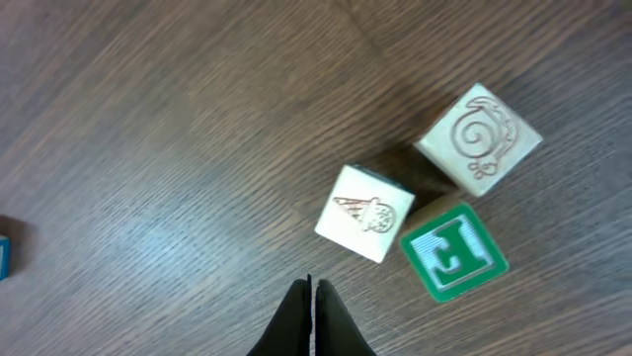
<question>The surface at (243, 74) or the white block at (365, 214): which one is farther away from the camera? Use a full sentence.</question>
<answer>Of the surface at (243, 74) and the white block at (365, 214), the more remote from the camera is the surface at (243, 74).</answer>
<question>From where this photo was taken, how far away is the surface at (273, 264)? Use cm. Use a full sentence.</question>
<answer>The camera is separated from the surface at (273, 264) by 16.9 cm.</answer>
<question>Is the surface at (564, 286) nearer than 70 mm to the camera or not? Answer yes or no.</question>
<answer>No.</answer>
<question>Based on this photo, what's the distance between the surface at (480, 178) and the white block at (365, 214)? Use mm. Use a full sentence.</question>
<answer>Between the surface at (480, 178) and the white block at (365, 214), the distance is 43 mm.</answer>
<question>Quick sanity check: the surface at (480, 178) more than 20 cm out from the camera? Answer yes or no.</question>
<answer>No.</answer>
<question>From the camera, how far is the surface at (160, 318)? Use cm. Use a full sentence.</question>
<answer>Looking through the camera, the surface at (160, 318) is about 18.7 cm away.</answer>
